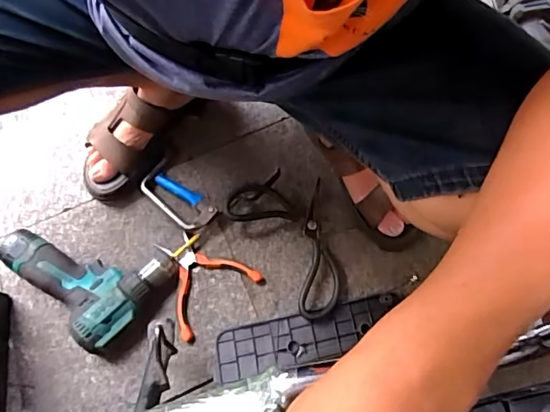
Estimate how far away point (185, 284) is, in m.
0.660
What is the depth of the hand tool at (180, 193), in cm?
71.0
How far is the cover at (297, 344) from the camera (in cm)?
63.3
